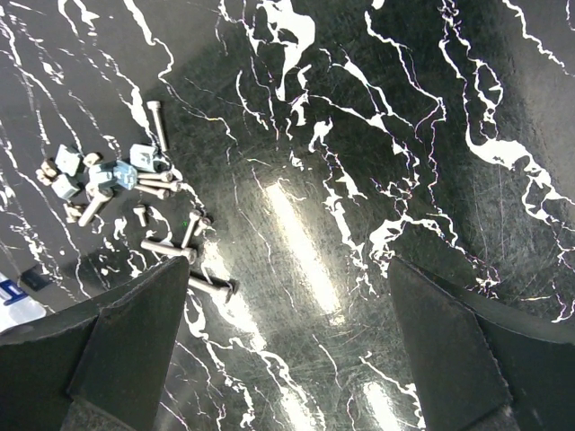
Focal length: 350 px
To be level with the screw at pixel (102, 195), the gripper must still advance 11.2 cm.
Compared with the fingertips, the screw at pixel (102, 195) sits off to the side by 14.7 cm left.
